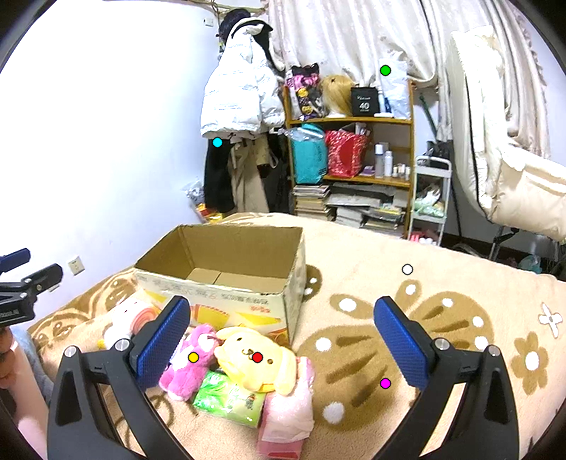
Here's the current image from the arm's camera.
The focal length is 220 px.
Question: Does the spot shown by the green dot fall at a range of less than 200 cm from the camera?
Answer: yep

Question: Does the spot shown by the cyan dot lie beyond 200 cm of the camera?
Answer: nope

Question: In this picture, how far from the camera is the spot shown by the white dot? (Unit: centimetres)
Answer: about 39.1 cm

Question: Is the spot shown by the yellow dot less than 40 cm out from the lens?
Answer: yep

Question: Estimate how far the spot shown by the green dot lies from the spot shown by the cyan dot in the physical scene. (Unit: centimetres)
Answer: about 99.2 cm

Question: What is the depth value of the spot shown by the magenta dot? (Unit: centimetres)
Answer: about 20.2 cm

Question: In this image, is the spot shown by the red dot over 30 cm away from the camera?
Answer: nope

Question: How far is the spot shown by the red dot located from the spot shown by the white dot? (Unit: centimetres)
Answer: about 34.4 cm

